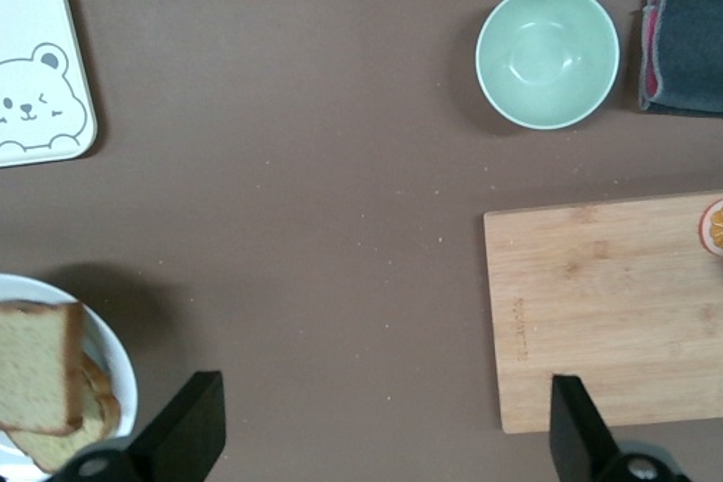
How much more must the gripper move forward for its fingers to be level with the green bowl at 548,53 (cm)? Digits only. 35.3
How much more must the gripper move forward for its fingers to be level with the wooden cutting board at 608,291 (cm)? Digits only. 36.8
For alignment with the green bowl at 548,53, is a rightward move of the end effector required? yes
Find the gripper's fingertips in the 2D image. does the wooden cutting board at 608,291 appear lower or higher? higher
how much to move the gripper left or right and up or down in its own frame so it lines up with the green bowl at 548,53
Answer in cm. right 12.2, up 13.9
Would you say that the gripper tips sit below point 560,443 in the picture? no
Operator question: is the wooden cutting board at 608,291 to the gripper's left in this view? no
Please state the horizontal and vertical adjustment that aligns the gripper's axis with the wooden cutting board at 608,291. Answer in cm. right 19.0, down 8.7
